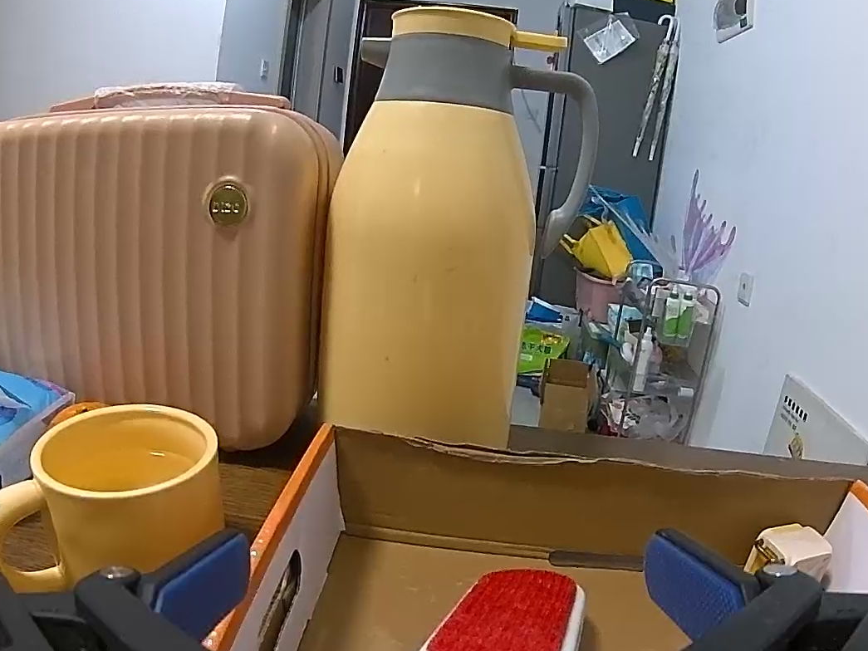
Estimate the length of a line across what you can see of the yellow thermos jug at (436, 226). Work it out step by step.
Real size ≈ 14.0 cm
Opposite edges: (333, 194), (539, 258)
Size in the image = √((539 − 333)² + (258 − 194)²) = 216 px
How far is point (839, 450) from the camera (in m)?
1.077
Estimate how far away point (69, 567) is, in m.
0.240
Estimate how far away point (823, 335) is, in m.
1.227
